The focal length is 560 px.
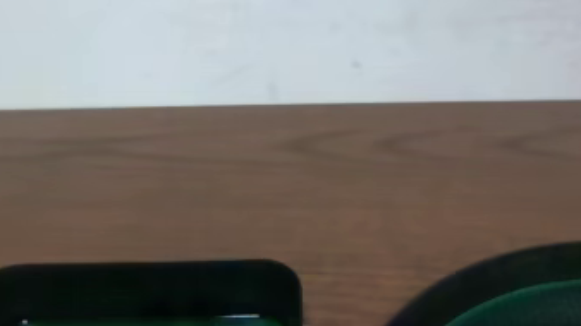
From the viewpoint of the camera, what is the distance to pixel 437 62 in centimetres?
58.6

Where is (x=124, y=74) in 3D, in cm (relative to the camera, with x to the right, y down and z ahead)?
(-18.0, -9.5, 60.4)

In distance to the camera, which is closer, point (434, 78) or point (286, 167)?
point (286, 167)

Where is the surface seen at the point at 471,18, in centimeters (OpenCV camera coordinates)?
(17.7, -14.2, 56.4)

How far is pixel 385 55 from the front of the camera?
58.5cm

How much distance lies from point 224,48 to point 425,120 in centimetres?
21.7

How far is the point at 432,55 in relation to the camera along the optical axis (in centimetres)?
58.3

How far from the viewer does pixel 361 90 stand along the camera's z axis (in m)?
0.603

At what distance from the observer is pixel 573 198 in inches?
17.12

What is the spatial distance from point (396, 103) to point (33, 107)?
0.406 metres

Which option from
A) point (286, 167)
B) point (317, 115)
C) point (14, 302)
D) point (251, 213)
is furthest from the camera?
point (317, 115)

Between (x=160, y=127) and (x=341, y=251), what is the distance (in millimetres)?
272

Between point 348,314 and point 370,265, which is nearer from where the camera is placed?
point 348,314

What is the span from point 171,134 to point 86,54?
5.35 inches

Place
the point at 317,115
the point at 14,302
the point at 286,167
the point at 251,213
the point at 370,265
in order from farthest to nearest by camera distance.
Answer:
1. the point at 317,115
2. the point at 286,167
3. the point at 251,213
4. the point at 370,265
5. the point at 14,302

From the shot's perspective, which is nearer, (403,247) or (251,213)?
(403,247)

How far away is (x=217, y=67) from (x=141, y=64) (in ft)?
0.267

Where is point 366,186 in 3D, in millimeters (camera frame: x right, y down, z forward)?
(62, 20, 463)

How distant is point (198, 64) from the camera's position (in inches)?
23.42

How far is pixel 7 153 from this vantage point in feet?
1.763

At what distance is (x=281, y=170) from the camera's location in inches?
19.22

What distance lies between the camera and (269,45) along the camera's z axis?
22.95 inches

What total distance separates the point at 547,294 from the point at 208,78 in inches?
15.65
